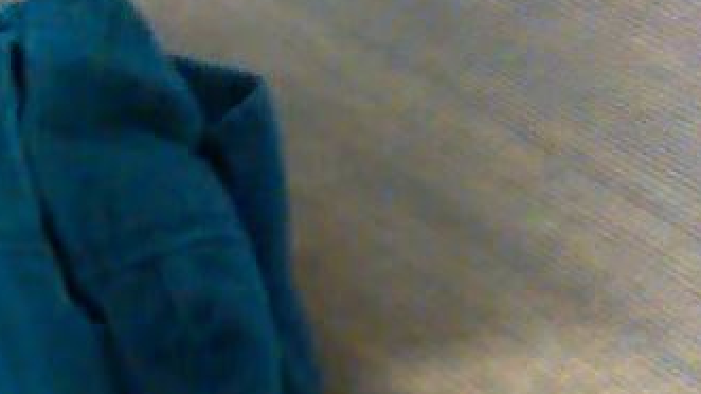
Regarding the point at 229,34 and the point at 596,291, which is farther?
the point at 229,34

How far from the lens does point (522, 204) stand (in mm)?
161

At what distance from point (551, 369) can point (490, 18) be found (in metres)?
0.08

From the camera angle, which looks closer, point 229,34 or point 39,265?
point 39,265

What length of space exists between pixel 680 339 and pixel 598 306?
0.02 meters

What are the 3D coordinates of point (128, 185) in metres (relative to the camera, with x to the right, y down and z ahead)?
(-0.053, -0.003, 0.158)

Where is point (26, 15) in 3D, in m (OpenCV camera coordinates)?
(-0.081, -0.046, 0.167)

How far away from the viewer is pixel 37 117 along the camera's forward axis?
0.528ft

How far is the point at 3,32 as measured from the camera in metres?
0.17

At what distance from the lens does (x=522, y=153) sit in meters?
0.16

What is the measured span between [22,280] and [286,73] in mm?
83

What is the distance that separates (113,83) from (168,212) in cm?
3.4

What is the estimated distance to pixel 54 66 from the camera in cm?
16.0

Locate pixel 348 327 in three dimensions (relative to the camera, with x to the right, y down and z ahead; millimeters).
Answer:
(-1, 30, 155)

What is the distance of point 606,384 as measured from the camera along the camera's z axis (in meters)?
0.15

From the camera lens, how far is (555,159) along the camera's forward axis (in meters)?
0.16

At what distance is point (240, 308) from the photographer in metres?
0.15

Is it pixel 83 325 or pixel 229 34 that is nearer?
pixel 83 325

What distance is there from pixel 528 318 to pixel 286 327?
5.2cm

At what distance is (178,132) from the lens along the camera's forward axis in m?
0.16

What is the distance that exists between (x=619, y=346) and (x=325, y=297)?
0.06m
